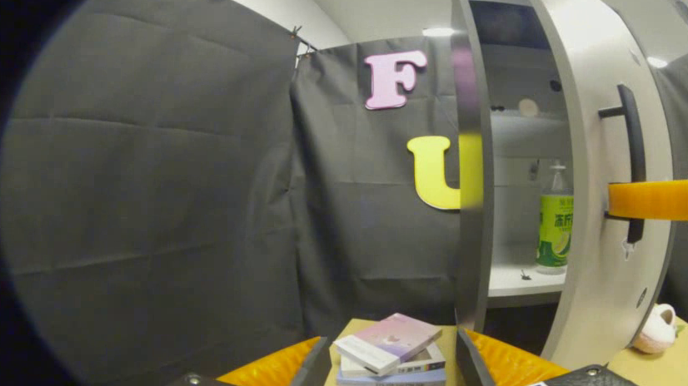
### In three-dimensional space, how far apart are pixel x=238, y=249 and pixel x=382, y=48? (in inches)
39.9 inches

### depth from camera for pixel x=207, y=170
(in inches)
26.8 inches

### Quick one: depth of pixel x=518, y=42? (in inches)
17.3 inches

